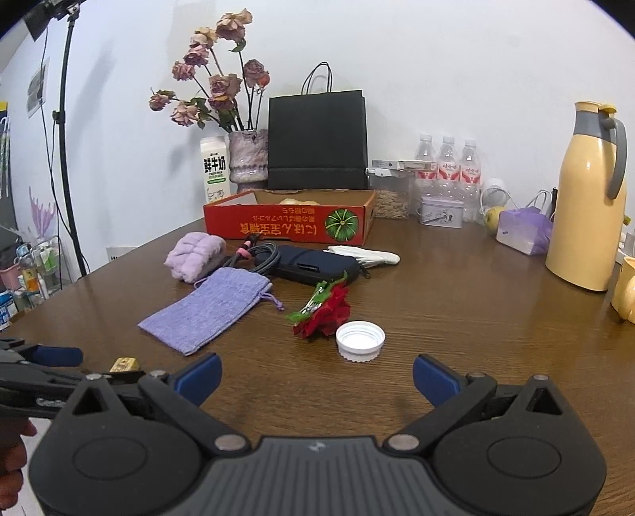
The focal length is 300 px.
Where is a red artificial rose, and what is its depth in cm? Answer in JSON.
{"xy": [333, 312], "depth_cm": 24.6}
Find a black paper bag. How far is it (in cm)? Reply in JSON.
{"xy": [318, 145], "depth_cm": 67.2}
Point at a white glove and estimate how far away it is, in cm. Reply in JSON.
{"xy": [369, 258], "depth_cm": 40.1}
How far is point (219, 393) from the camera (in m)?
0.205
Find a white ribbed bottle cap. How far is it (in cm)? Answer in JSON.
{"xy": [360, 339], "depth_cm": 23.9}
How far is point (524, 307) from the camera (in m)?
0.303
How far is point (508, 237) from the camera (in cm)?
51.3
